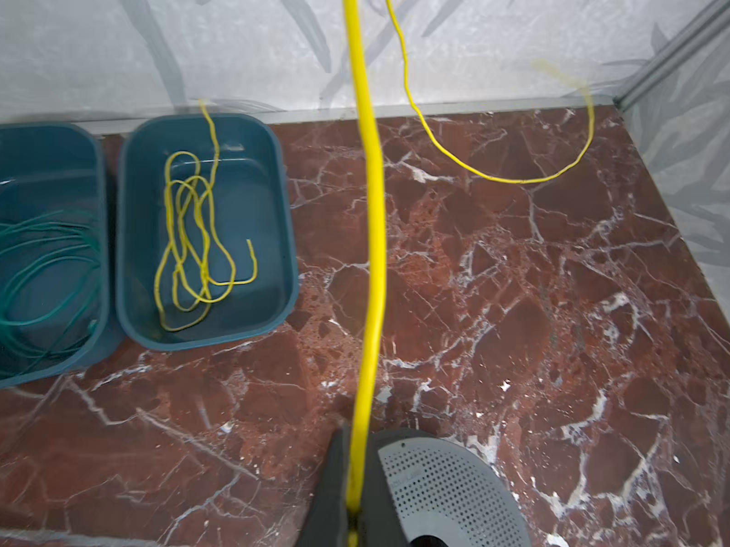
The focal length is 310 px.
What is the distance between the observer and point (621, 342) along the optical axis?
0.447 metres

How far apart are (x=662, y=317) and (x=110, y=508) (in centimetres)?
72.5

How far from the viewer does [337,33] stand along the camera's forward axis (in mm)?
389

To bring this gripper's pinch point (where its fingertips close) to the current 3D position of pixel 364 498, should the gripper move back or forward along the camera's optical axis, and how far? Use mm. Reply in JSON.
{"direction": "back", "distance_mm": 27}

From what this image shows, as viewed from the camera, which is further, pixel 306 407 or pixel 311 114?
pixel 311 114

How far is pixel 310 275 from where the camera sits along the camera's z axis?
1.261 feet

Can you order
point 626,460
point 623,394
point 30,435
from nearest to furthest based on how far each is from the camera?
point 30,435
point 626,460
point 623,394

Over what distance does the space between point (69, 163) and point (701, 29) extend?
93.1 cm

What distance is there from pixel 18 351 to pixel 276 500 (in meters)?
0.294

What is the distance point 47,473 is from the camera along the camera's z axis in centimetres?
27.7

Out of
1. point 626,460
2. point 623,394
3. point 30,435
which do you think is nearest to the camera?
point 30,435

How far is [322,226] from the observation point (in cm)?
40.6

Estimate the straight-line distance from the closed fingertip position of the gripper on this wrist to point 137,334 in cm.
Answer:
26.4

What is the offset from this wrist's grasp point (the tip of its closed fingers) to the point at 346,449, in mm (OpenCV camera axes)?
(-1, -6, -12)

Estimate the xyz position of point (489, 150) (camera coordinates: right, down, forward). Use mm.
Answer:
(200, -187, 504)

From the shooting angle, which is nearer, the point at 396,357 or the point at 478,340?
the point at 396,357

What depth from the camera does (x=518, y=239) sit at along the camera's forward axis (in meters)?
0.464

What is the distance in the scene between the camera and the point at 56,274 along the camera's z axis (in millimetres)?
323

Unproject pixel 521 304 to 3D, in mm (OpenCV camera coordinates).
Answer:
(215, 40, 432)

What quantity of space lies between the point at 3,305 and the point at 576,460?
0.660 meters

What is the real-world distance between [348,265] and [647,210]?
52.2cm

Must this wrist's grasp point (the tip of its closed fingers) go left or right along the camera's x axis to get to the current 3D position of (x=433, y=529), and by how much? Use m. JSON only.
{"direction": "right", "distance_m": 0.064}

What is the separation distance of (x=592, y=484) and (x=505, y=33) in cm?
57.2

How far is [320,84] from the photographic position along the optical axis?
17.62 inches

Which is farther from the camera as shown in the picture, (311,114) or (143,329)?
(311,114)

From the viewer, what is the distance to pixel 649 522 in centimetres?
38.0

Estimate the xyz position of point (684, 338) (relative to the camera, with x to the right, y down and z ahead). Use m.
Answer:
(0.470, 0.089, 0.470)
